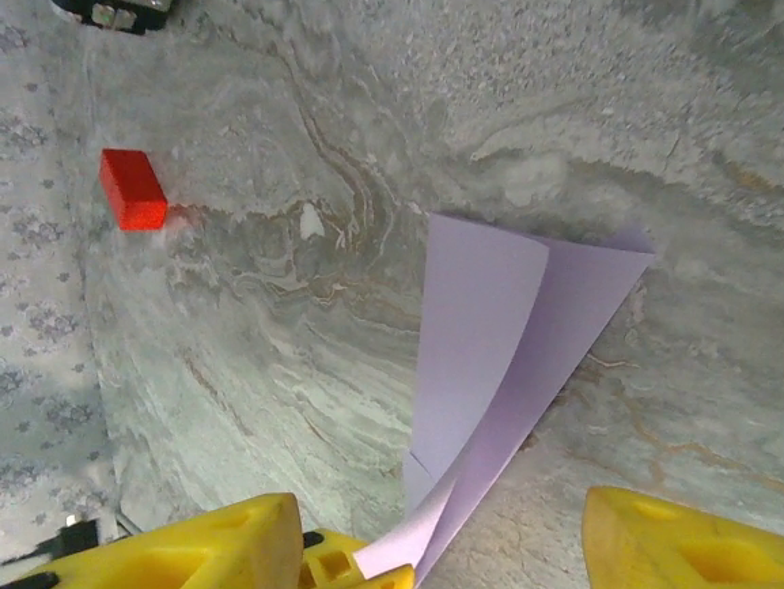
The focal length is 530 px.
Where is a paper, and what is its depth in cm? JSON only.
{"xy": [518, 306], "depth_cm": 18.1}
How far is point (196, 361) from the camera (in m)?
0.407
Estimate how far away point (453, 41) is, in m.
0.185
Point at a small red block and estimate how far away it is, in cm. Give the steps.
Pixel: (133, 192)
Endpoints: (115, 149), (150, 229)
Span in pixels = √((150 − 115)² + (229 − 149)²) = 87 px
Physical span ≈ 6.7 cm
Distance from the camera = focal length × physical span / span in pixels = 530 × 6.7 / 87 = 40.8 cm
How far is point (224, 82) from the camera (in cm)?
30.9
